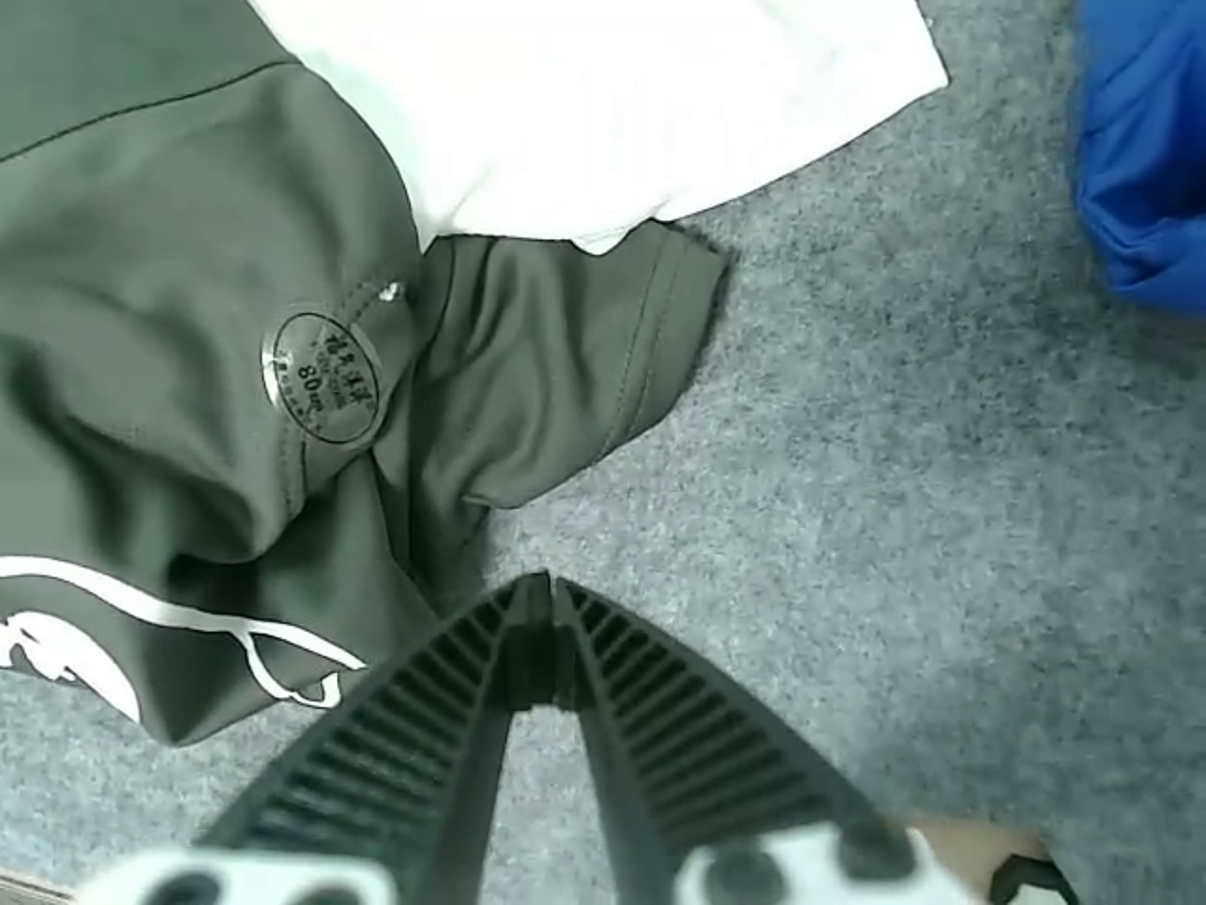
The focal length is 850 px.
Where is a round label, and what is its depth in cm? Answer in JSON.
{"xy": [325, 376], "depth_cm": 19.6}
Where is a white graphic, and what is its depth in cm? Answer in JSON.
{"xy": [57, 649], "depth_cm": 19.3}
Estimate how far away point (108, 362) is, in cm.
18.9
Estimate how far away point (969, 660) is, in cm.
22.9
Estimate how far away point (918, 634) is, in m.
0.231
